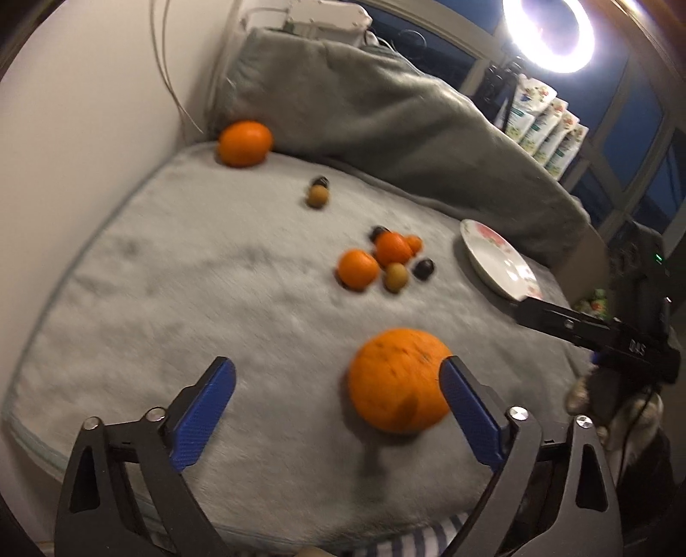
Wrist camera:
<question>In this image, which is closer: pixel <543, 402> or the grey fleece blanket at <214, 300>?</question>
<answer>grey fleece blanket at <214, 300></answer>
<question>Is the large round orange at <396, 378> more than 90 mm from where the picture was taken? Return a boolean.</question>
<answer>True</answer>
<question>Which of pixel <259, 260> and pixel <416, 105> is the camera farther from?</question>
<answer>pixel <416, 105></answer>
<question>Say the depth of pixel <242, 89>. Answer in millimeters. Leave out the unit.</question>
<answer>273</answer>
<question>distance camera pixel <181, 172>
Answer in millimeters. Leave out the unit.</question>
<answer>256</answer>
